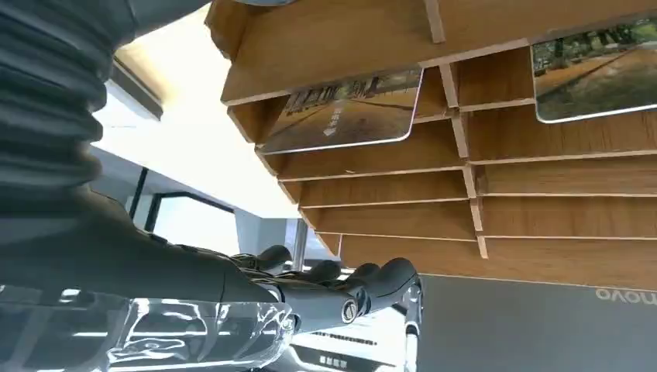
Input: What's farther from the viewpoint: the spot at pixel [578, 15] or the spot at pixel [558, 191]?
Output: The spot at pixel [558, 191]
Input: Please report the distance between the lens and the spot at pixel [523, 172]. Roughly is fine.
Output: 6 inches
Input: Estimate, in the real 3D scene, the distance from the spot at pixel [292, 183] to the spot at pixel [558, 191]. Roughly is fine.
Output: 5 inches
Input: What's the z-distance of the spot at pixel [187, 218] from the camera? Roughly is fine.
Output: 140 inches
Input: please estimate depth for the spot at pixel [638, 61]
Roughly is fine.
Output: 3 inches
Input: The spot at pixel [576, 339] farther than the spot at pixel [292, 183] by? Roughly is fine.
Output: 3 inches
